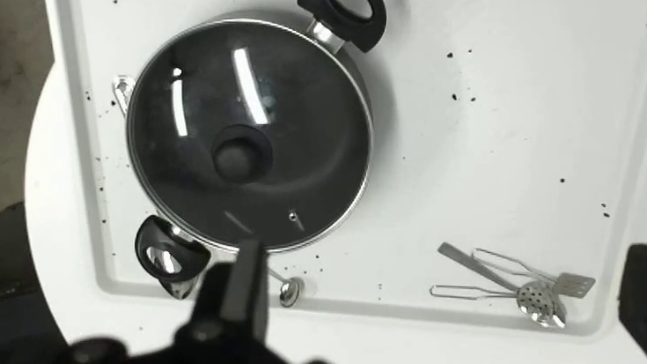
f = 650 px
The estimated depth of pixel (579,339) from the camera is 0.799 m.
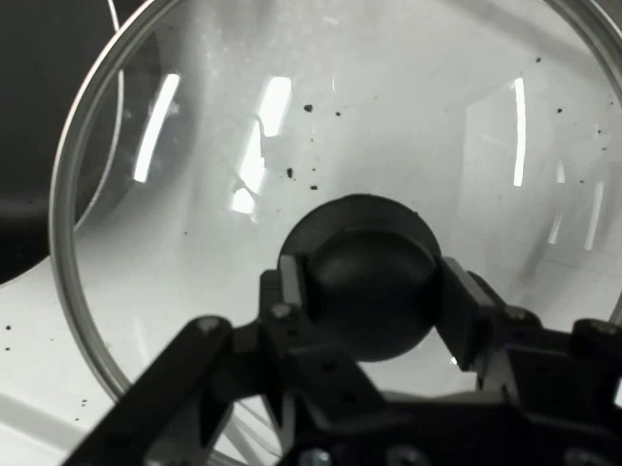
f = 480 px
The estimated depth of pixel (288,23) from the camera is 0.309 m.
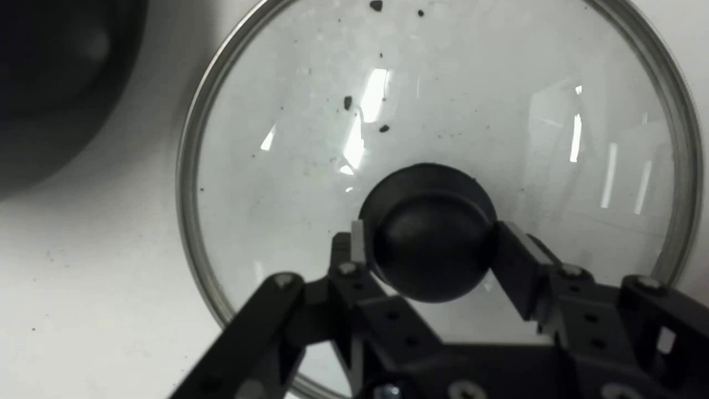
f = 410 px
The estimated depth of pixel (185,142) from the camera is 0.211 m.
